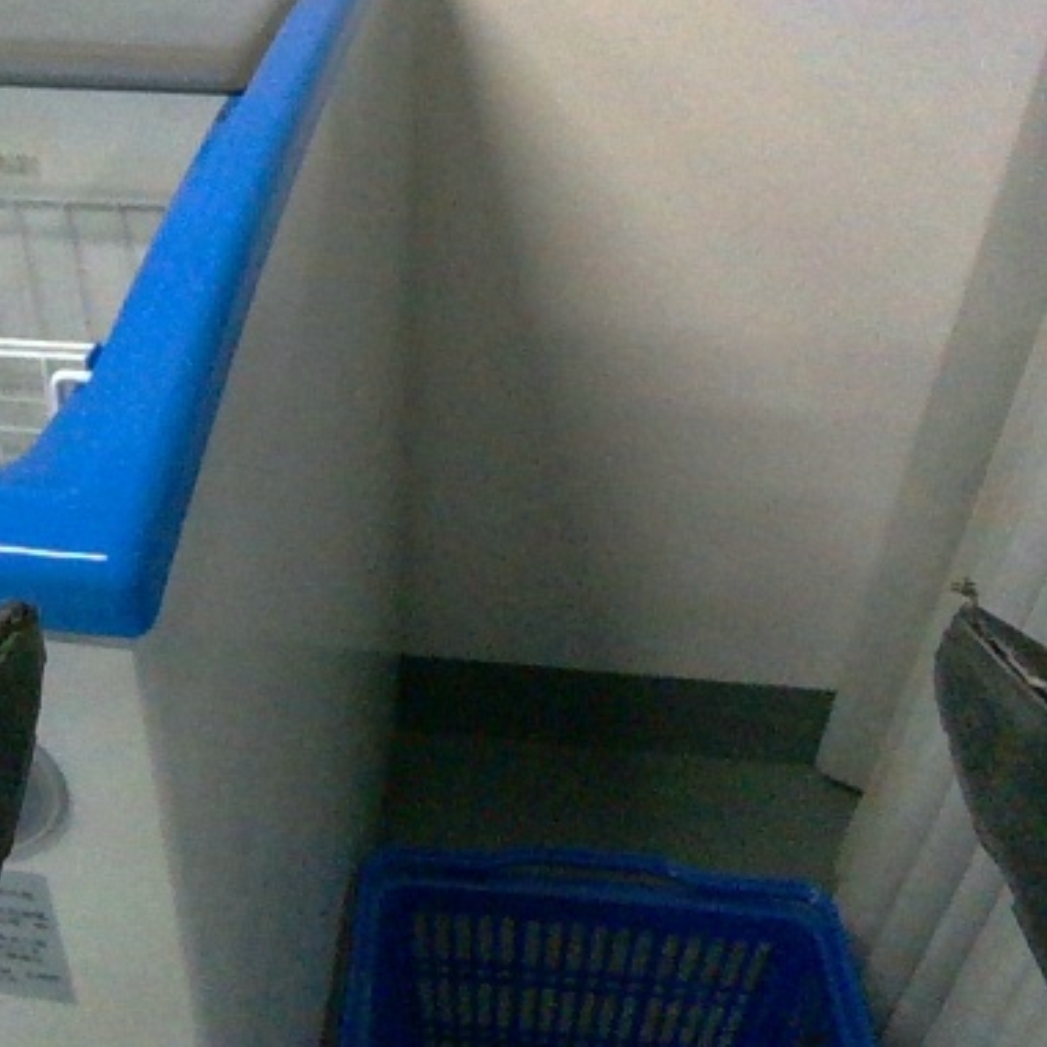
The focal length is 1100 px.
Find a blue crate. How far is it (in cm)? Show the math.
Position in the image: (528, 949)
Edges: (353, 948), (847, 948)
Size in the image = 847 − 353 = 494 px
Actual size ≈ 31.9 cm
Depth = focal length × actual size ÷ size in the image = 1100 × 31.9 ÷ 494 = 71.0 cm
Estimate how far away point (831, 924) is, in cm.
71.6
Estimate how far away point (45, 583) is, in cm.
25.8
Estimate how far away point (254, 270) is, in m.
0.352
